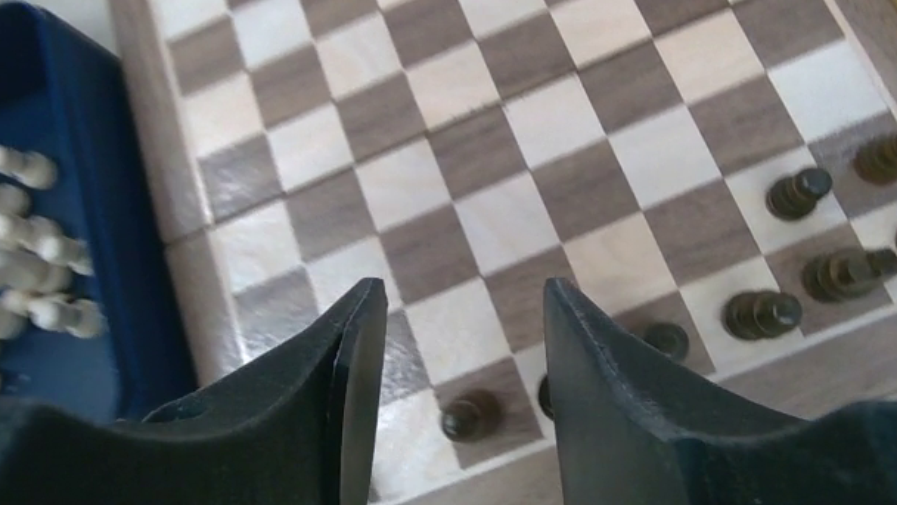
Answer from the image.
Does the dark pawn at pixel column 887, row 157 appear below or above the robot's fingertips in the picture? In the picture, the dark pawn at pixel column 887, row 157 is above the robot's fingertips.
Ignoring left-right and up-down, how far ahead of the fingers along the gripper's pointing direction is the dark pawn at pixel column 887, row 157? 6.0 centimetres forward.
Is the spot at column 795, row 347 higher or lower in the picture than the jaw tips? The spot at column 795, row 347 is lower in the picture.
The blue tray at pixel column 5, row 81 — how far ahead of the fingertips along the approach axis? 15.3 centimetres forward.
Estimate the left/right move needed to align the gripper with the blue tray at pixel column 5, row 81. Roughly 21.4 centimetres left for the blue tray at pixel column 5, row 81.
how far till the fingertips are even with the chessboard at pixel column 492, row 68 That'd be 12.0 centimetres.
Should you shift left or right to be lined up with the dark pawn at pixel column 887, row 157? It's right for the dark pawn at pixel column 887, row 157.
